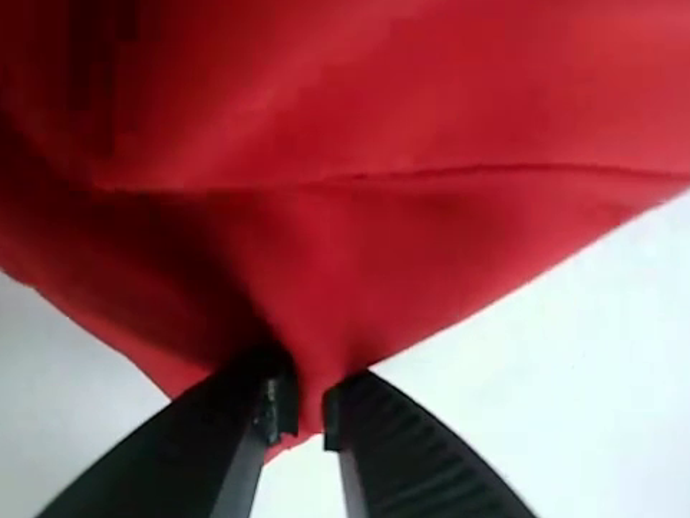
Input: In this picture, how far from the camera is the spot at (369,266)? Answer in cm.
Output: about 12.1 cm
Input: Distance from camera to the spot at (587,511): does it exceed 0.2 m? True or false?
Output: false
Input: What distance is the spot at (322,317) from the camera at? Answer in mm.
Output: about 122 mm
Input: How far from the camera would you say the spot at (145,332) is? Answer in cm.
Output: about 12.0 cm
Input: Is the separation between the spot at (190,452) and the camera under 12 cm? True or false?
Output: true
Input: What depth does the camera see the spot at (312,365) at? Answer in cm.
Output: about 12.3 cm
